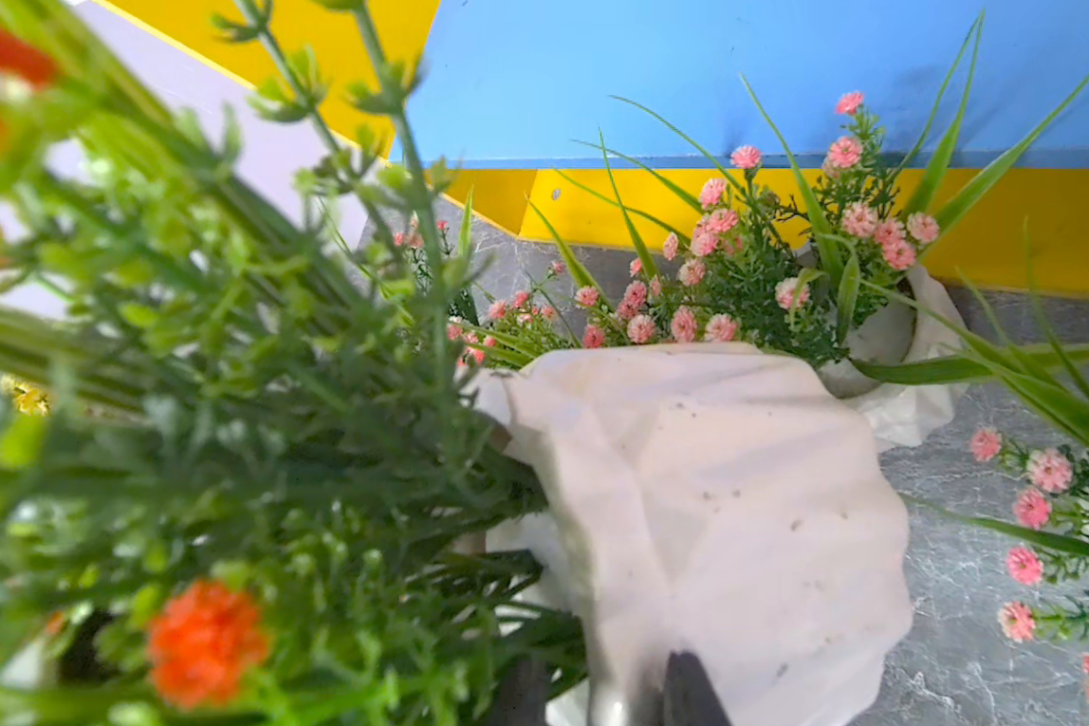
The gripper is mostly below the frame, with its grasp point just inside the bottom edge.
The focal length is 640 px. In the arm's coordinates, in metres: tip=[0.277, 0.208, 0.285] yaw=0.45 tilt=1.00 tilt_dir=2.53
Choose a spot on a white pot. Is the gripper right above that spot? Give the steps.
White pot: pixel (670, 450)
Going straight down, the gripper lands at: (600, 696)
Gap right in the picture ≈ 0.009 m
Gap up in the picture ≈ 0.035 m
Picture right, in the arm's axes = (cos(yaw), sin(yaw)) = (cos(0.45), sin(0.45)) = (0.900, 0.435)
Picture up, in the arm's axes = (-sin(yaw), cos(yaw)) = (-0.435, 0.900)
Move = gap right × picture right + gap up × picture up = 0.009 × (0.900, 0.435) + 0.035 × (-0.435, 0.900) = (-0.007, 0.035) m
Goal = tip + move = (0.277, 0.208) + (-0.007, 0.035) = (0.270, 0.243) m
Length of the move = √((-0.007)² + 0.035²) = 0.036 m
Lined up (within 0.02 m)? 0.036 ≥ 0.02, so no
